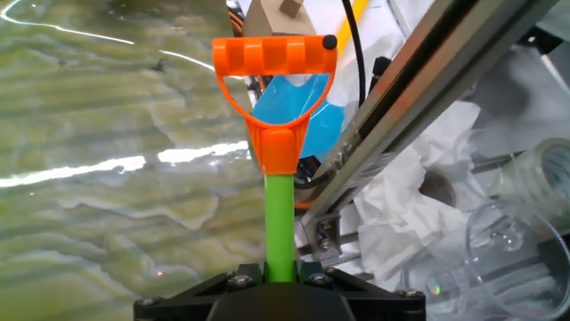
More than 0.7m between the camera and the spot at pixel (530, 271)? nope
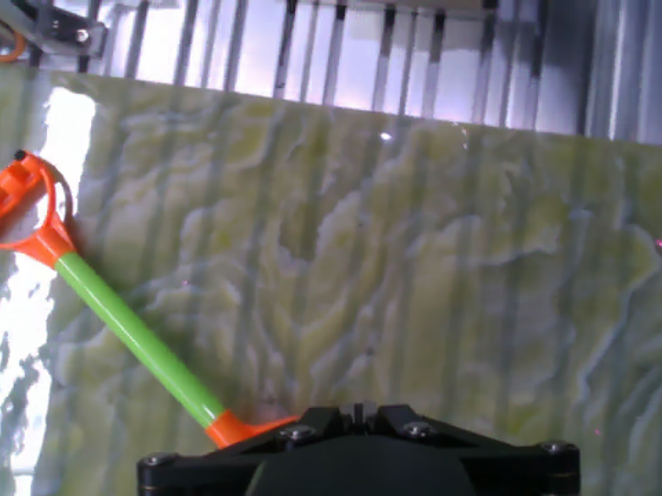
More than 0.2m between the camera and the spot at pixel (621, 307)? yep
